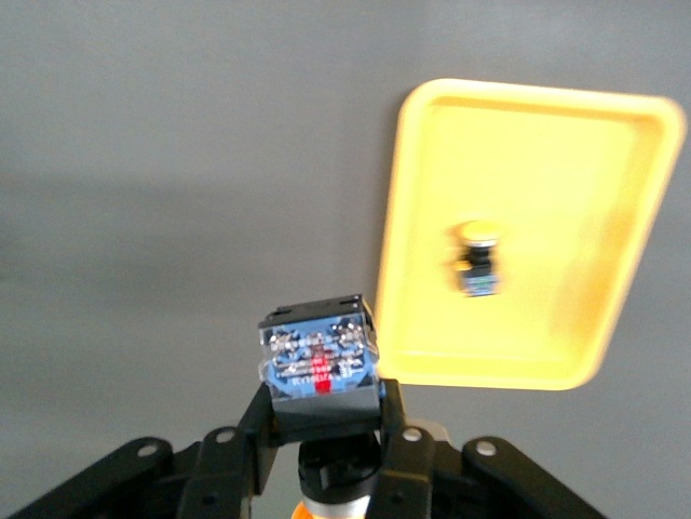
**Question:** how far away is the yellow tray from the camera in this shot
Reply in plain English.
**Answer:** The camera is 42.4 cm from the yellow tray.

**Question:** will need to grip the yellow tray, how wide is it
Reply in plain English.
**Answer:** Roughly 26.9 cm.

